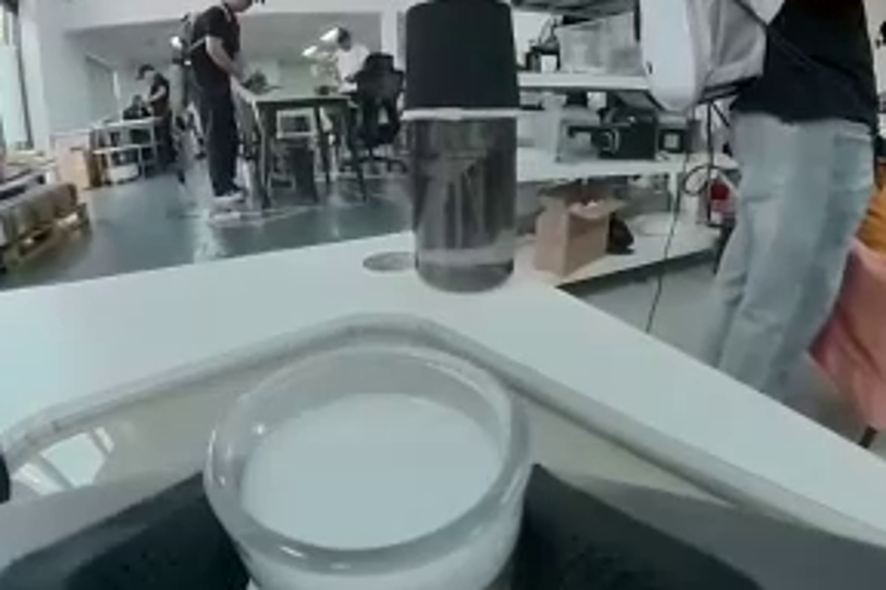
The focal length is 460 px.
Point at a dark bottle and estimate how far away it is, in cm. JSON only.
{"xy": [459, 152], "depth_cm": 33.1}
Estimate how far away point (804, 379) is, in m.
1.00
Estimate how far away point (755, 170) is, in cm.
84.4
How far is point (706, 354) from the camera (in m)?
1.12
